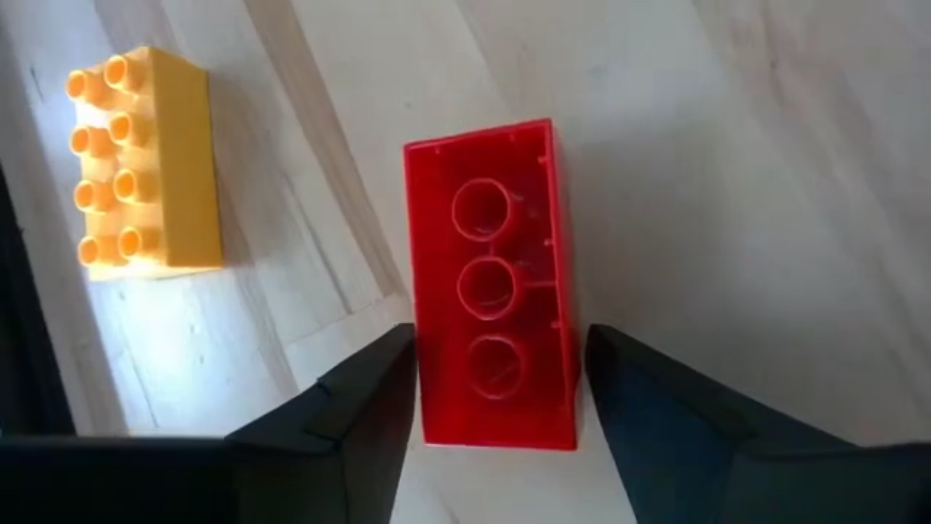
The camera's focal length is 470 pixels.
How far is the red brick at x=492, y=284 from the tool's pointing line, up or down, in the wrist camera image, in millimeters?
Go 21mm up.

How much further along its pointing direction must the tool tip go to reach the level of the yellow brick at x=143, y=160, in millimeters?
35mm along the approach axis.

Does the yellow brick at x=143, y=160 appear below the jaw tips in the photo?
No.

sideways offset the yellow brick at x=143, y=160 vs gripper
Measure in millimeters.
101mm left, more or less.

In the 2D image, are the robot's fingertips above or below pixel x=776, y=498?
In the 2D image, the robot's fingertips are above pixel x=776, y=498.

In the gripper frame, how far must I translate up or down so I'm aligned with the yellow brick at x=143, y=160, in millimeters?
39mm up relative to the gripper axis.

